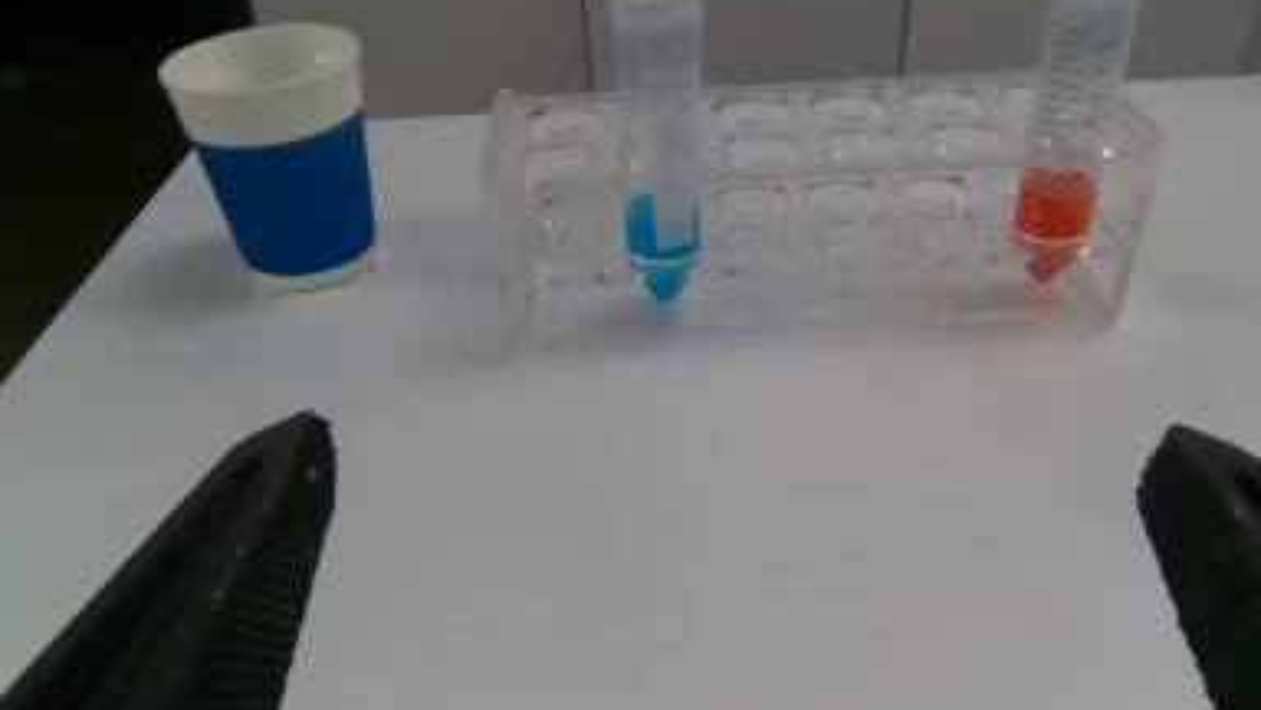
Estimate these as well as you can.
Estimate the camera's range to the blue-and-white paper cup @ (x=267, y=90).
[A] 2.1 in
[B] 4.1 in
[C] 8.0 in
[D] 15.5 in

[D] 15.5 in

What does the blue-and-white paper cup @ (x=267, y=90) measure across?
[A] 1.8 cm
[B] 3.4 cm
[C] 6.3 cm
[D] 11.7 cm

[C] 6.3 cm

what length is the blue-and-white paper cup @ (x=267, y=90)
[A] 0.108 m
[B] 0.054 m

[A] 0.108 m

